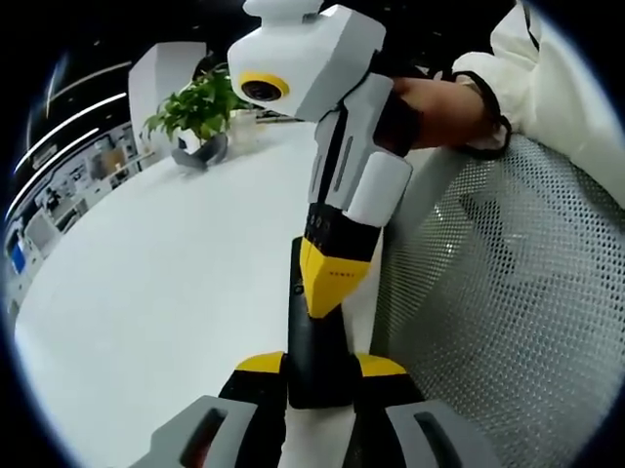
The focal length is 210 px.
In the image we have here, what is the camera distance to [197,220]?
0.265m

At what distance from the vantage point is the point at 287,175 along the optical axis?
14.73 inches

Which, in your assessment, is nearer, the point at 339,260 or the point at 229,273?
the point at 339,260

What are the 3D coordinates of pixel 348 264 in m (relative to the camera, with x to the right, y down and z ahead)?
(0.012, 0.007, 0.099)

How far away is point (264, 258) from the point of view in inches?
7.95

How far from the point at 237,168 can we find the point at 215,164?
4.92 inches

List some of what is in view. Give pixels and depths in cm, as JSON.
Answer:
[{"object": "black remote control", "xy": [313, 356], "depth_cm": 10.7}, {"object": "white tabletop", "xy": [165, 293], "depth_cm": 16.3}, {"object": "green potted plant", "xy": [201, 113], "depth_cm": 42.3}]

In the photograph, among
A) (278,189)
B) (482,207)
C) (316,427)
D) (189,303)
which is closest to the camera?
(316,427)

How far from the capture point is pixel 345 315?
14.8cm

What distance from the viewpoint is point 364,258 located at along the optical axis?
0.098m

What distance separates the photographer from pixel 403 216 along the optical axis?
206 millimetres

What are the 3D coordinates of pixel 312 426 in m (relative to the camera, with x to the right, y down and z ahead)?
(-0.006, 0.105, 0.090)

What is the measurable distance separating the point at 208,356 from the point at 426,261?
0.188 m

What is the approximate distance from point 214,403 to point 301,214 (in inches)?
9.31

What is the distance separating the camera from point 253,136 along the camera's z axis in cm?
53.9

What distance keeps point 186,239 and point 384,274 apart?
0.248 metres

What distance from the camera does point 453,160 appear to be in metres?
0.151
